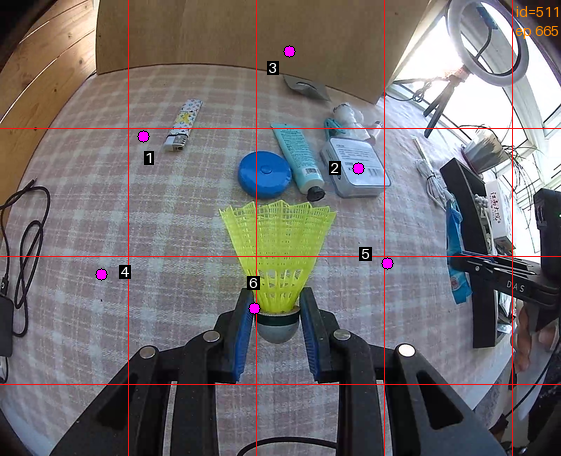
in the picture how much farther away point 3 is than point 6 0.134 meters behind.
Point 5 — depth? 0.194 meters, roughly.
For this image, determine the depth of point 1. Approximately 0.167 meters.
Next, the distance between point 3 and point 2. Around 0.232 meters, point to point.
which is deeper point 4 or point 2 Point 2 sits farther back.
